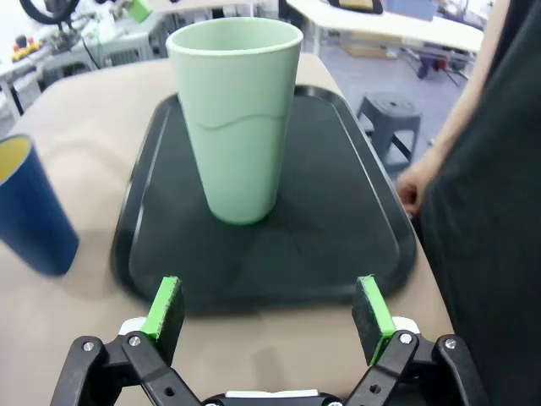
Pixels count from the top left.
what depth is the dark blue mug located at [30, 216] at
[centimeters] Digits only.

17.8

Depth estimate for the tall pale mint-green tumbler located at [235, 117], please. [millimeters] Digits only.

182

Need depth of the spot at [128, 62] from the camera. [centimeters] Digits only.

129.1

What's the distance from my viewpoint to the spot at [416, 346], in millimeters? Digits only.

86

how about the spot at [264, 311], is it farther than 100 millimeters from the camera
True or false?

True

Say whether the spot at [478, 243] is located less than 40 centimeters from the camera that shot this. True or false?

True

